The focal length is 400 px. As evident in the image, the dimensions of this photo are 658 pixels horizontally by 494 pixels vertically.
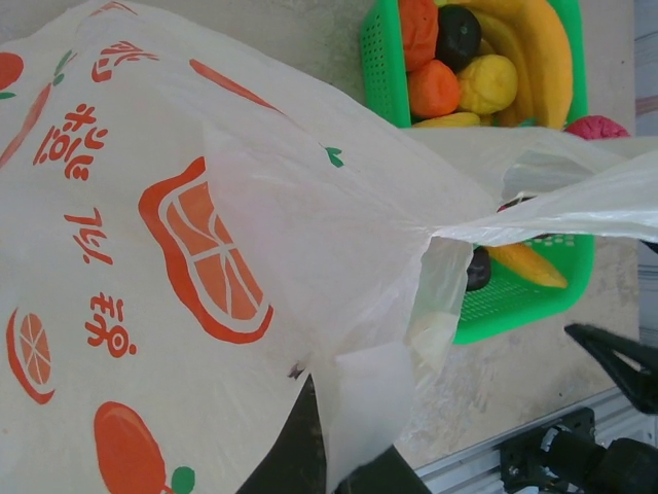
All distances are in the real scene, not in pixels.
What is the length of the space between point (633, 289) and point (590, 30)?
1.413 feet

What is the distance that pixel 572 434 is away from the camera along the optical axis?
549mm

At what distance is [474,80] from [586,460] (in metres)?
0.490

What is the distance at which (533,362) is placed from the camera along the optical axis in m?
0.563

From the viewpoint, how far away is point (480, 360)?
51.6 centimetres

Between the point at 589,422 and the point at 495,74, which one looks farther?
the point at 589,422

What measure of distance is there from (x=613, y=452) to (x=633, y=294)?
12.23 inches

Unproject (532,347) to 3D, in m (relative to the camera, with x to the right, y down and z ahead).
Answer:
(0.292, 0.145, 0.561)

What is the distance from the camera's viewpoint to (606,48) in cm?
63.4

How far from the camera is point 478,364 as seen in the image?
51.4 cm

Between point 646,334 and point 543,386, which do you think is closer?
point 543,386

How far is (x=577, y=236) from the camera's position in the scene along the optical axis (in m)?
0.458

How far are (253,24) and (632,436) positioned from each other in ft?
2.814

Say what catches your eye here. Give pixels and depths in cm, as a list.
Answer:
- banana [545,51]: 39.7 cm

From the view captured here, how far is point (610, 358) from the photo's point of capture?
24.5 centimetres

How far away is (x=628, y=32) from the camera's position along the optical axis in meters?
0.663

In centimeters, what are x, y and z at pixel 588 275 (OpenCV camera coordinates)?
(29.9, 3.5, 45.0)
